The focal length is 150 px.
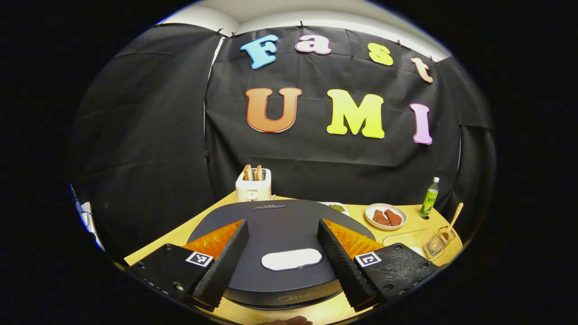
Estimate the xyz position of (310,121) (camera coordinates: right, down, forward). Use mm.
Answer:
(125, -269, 744)

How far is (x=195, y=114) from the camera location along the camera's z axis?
0.660 m

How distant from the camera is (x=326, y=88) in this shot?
692 mm

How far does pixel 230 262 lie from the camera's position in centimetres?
8.4

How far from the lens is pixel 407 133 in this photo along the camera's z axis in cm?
64.3

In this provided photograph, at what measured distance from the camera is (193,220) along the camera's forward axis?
15.61 inches

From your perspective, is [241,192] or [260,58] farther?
[260,58]

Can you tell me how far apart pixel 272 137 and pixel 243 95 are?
0.343 metres

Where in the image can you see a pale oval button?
[291, 259]

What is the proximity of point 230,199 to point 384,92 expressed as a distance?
109.7 cm

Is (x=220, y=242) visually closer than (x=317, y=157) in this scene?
Yes

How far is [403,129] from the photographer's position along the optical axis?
0.646 m

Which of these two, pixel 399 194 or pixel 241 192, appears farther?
pixel 399 194

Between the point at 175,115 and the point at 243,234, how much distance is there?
791 millimetres

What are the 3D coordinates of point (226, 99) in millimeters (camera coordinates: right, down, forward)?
(-367, -439, 716)

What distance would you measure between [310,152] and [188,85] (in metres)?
0.850

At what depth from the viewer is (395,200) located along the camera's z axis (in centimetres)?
75.7

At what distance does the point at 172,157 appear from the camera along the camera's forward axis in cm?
58.2
